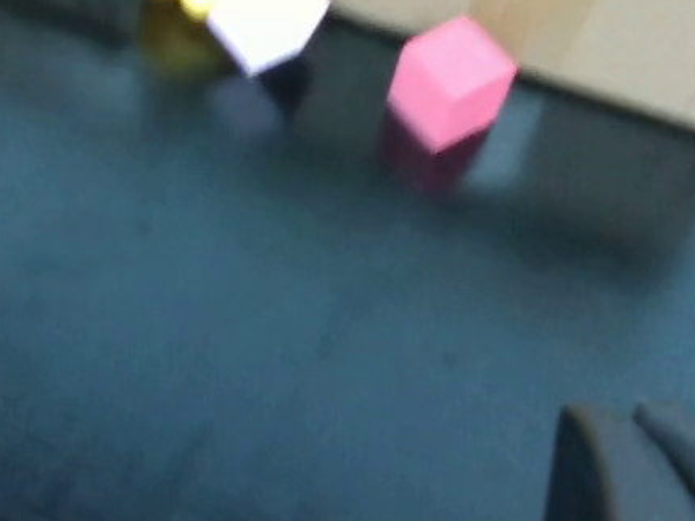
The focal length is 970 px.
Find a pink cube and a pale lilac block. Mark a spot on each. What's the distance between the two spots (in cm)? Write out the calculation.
Pink cube: pixel (451, 77), depth: about 42.6 cm
Pale lilac block: pixel (267, 7), depth: about 46.4 cm
Gap across the image: about 8.8 cm
Depth gap = 46.4 - 42.6 = 3.8 cm
Total distance = sqrt(gap across the image^2 + depth gap^2) = sqrt(8.8^2 + 3.8^2) = 9.6 cm
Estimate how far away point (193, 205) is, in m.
0.421
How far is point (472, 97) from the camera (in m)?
0.428
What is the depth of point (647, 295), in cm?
40.8
